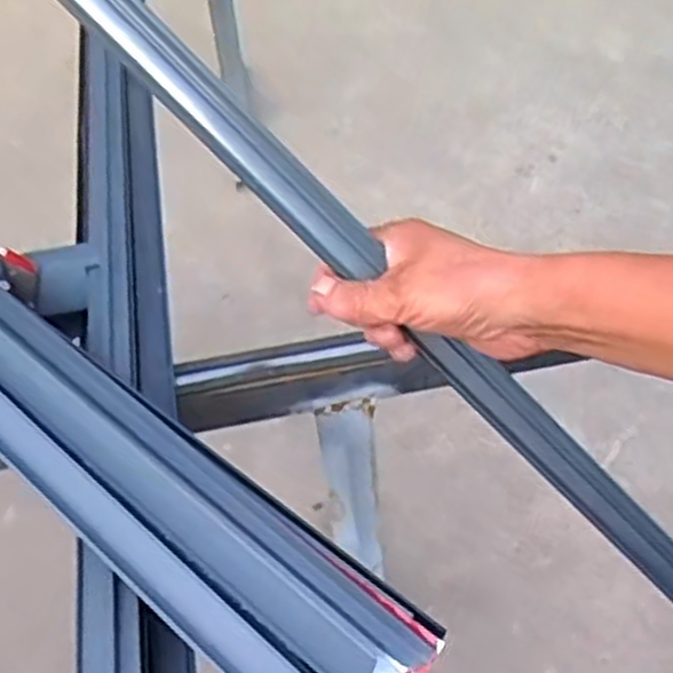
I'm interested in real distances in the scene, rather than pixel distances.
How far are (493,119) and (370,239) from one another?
65.54 inches

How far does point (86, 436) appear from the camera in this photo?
545 mm

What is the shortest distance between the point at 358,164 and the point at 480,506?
802mm

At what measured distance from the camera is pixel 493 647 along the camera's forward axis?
135.1cm

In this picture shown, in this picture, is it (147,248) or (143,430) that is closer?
(143,430)

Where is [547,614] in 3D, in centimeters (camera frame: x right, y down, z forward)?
(35.5, 45.6, 137.0)

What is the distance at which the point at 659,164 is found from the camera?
193.7cm

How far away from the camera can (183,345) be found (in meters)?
1.76

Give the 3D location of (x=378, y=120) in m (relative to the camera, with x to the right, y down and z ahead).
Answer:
(0.109, -0.538, 2.005)

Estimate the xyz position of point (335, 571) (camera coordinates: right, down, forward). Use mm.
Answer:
(2, 136, 496)

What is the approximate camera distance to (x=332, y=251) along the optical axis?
19.64 inches

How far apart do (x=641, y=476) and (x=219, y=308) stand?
920mm

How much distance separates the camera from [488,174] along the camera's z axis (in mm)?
1961

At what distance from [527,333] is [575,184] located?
158.3cm

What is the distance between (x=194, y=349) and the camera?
1772 millimetres

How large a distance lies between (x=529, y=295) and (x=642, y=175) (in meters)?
1.65

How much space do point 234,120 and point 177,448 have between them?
0.21 meters

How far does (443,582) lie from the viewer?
139.5cm

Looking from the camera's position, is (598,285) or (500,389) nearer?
(598,285)

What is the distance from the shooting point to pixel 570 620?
1.36 meters

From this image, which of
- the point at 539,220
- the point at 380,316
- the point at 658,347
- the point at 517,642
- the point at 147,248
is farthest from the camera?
the point at 539,220

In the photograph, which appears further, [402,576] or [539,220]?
[539,220]

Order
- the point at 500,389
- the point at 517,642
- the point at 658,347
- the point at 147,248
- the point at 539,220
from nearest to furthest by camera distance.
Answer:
the point at 658,347 < the point at 500,389 < the point at 147,248 < the point at 517,642 < the point at 539,220
